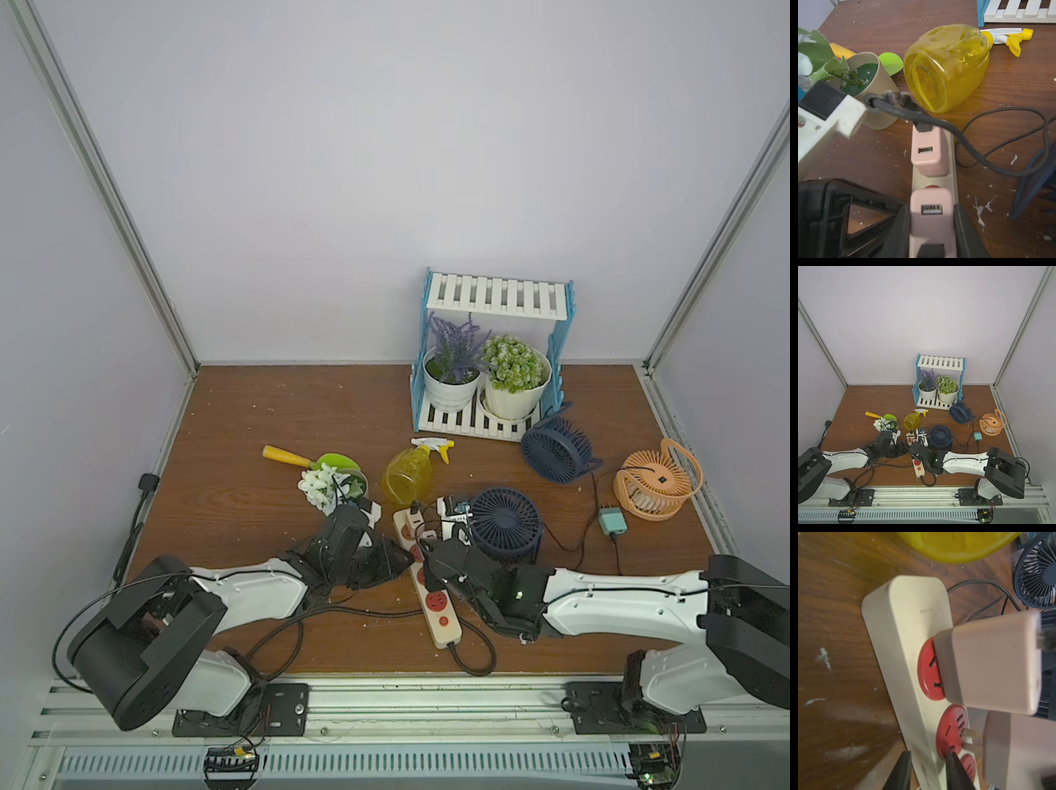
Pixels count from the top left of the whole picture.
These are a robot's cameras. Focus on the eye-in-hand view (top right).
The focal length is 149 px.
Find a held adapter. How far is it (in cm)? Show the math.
Pixel: (930, 202)
Opposite edges: (911, 223), (953, 223)
Size in the image = 953 - 911 = 42 px
True size ≈ 2.1 cm
Depth = focal length · true size / size in the image = 149 · 2.1 / 42 = 7.5 cm
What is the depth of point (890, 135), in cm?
23.6
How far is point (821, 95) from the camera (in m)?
0.128
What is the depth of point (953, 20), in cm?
30.7
